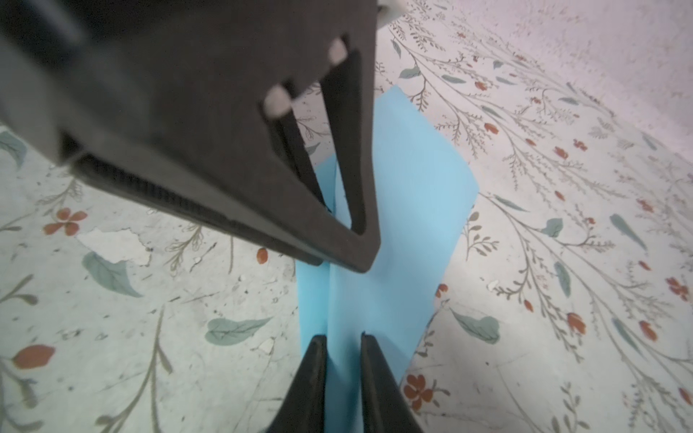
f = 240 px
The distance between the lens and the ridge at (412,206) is 6.2 inches.
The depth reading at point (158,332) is 3.9 inches.
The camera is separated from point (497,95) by 10.9 inches.
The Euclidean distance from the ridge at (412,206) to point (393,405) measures 4.4 inches.
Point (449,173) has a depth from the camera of 7.2 inches.
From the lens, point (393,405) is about 2.4 inches away.
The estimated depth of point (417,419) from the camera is 4.0 inches.
